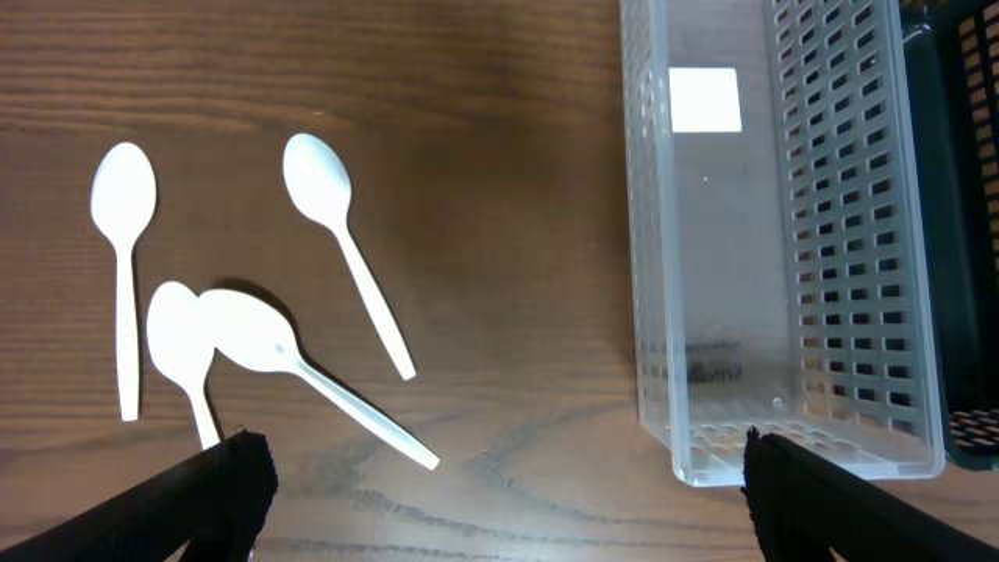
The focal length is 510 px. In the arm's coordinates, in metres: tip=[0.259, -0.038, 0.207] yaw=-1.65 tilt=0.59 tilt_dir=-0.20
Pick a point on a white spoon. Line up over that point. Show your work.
White spoon: pixel (247, 327)
Where the gripper would land: (472, 381)
Offset right in the picture ≈ -0.135 m
Offset up in the picture ≈ 0.032 m
Picture right, in the arm's axes = (cos(yaw), sin(yaw)) = (cos(-1.65), sin(-1.65)) = (-0.079, -0.997)
Picture up, in the arm's axes = (-sin(yaw), cos(yaw)) = (0.997, -0.079)
Move = offset right * picture right + offset up * picture up = -0.135 * (-0.079, -0.997) + 0.032 * (0.997, -0.079) = (0.043, 0.132) m
New position = tip + move = (0.259, -0.038) + (0.043, 0.132) = (0.302, 0.094) m
Distance to move = sqrt(0.043^2 + 0.132^2) = 0.139 m
Lined up to begin with (within 0.02 m)? 0.139 >= 0.02, so no
